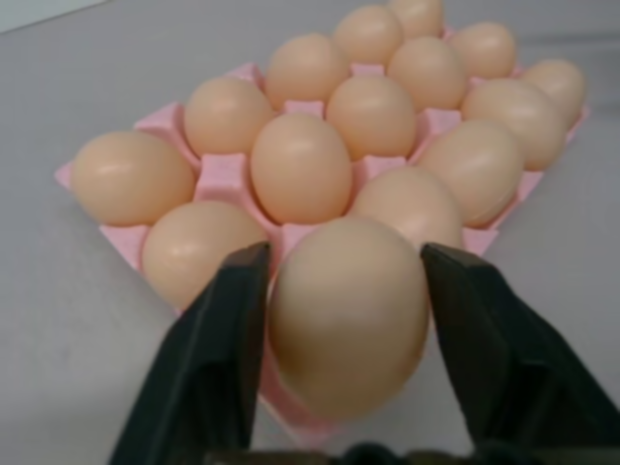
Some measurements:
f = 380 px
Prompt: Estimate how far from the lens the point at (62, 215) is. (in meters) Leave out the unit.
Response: 0.159

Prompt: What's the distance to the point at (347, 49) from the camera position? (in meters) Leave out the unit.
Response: 0.188

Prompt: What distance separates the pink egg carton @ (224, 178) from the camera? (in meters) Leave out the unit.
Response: 0.139

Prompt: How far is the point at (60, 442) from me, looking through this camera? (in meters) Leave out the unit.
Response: 0.115

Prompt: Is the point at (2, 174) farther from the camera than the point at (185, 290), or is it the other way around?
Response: point at (2, 174)

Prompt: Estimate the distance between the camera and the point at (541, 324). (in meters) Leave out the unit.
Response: 0.068

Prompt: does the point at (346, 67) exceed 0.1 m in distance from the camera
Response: Yep.

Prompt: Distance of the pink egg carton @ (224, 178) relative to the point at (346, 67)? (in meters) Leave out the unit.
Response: 0.079

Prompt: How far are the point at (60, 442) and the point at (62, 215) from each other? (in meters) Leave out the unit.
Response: 0.088

